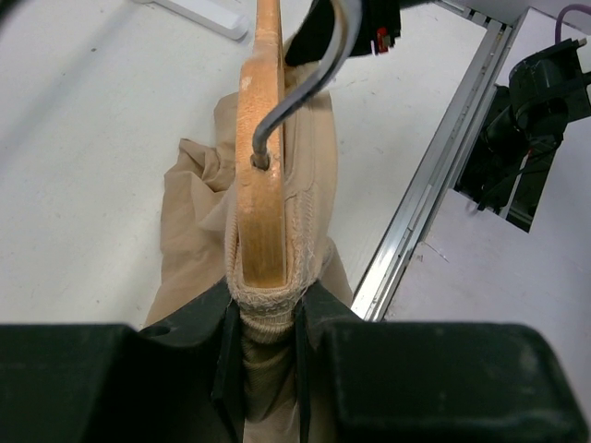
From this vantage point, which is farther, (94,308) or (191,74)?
(191,74)

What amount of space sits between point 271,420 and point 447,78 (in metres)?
0.585

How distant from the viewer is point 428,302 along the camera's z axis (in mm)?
435

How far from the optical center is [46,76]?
19.40 inches

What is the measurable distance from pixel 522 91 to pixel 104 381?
20.08 inches

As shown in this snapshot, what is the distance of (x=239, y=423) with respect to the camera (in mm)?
91

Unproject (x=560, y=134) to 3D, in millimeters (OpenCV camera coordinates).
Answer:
(326, -109, 430)

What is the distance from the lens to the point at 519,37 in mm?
596

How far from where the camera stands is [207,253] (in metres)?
0.425

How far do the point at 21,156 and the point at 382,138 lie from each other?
473mm

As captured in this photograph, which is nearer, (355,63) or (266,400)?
(266,400)

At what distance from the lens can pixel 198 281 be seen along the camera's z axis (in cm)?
41.5

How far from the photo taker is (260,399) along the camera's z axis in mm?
108

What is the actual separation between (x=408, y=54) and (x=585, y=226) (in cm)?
35.7

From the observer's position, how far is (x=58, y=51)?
1.667ft

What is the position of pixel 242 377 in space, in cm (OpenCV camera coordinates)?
(-1.2, 4.0, 9.6)

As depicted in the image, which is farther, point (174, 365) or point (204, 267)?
point (204, 267)

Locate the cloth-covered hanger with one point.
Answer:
(260, 185)
